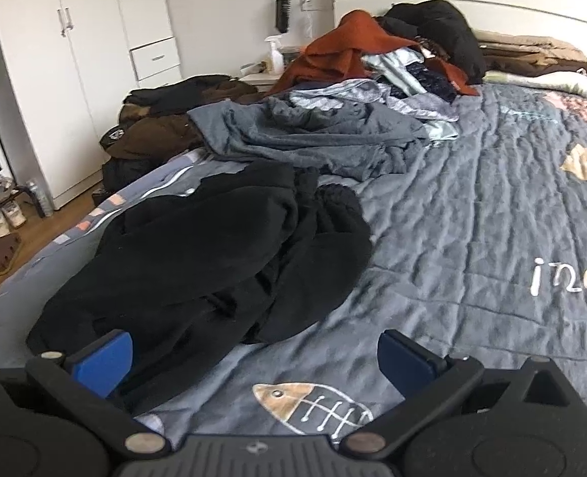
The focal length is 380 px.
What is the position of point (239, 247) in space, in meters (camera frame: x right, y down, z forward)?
(-0.048, 0.008, 0.337)

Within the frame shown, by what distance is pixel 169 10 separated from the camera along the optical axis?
1.994m

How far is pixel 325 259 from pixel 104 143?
105.0cm

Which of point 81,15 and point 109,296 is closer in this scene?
point 109,296

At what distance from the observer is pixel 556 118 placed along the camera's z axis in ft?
2.747

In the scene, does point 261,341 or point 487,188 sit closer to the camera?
point 261,341

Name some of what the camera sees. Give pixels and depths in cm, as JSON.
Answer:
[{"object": "rumpled grey-blue garment", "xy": [311, 131], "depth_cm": 72.0}]

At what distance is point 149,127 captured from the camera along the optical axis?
108.5 cm

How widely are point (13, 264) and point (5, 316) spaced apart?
4.075ft

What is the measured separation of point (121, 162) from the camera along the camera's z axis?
105.1 cm

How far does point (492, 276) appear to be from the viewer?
0.397 m

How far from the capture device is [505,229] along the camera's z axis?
467mm

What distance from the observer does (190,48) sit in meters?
2.116

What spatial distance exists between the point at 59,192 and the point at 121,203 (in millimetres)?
1372

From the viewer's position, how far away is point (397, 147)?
633 millimetres

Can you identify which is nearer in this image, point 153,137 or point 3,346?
point 3,346

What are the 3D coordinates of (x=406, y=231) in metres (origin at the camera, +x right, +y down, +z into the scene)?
(0.149, -0.009, 0.478)

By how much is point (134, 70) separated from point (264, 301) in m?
2.088
